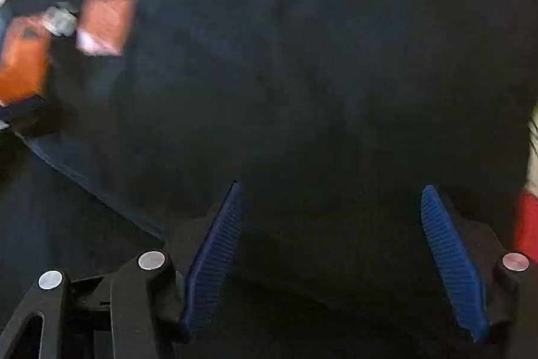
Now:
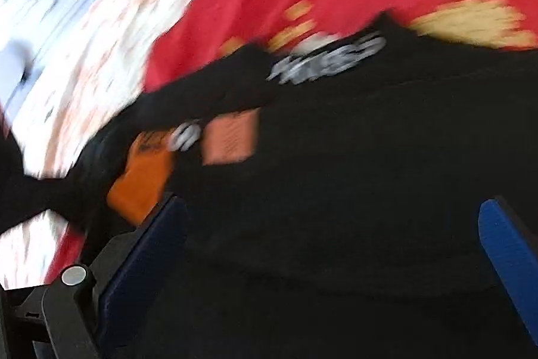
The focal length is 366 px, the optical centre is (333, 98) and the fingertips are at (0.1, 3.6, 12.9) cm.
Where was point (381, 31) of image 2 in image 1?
out of view
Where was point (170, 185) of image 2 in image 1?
[42, 81]
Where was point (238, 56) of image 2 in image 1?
out of view
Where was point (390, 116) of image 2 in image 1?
[288, 20]
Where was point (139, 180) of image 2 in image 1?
[12, 70]
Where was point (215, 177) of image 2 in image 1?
[82, 73]
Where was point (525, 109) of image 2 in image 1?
[476, 45]
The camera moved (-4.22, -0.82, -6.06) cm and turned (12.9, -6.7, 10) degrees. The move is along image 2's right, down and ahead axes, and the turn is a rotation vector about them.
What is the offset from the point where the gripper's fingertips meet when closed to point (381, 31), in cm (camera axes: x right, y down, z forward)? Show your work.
Same point in image 1: out of view, so can't triangulate
Estimated depth ≈ 28.5 cm
Right of the camera = (x - centre x) * depth / focal length = (381 - 333) * 28.5 / 366 = 3.7 cm
Down from the camera = (y - centre y) * depth / focal length = (31 - 98) * 28.5 / 366 = -5.2 cm
Offset = (right, down, depth) - fingertips = (3.7, -5.2, 28.5) - (0.1, 3.6, 12.9) = (3.6, -8.8, 15.6) cm
Between the fingers? no
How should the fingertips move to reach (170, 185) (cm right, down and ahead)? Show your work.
Same point in image 1: (42, 81)
Lens distortion: too large to triangulate
Estimated depth ≈ 27.1 cm
Right of the camera ≈ -13.3 cm
Down from the camera ≈ 7.1 cm
Offset = (right, down, depth) - fingertips = (-13.3, 7.1, 27.1) - (0.1, 3.6, 12.9) = (-13.4, 3.5, 14.2) cm
Between the fingers? no
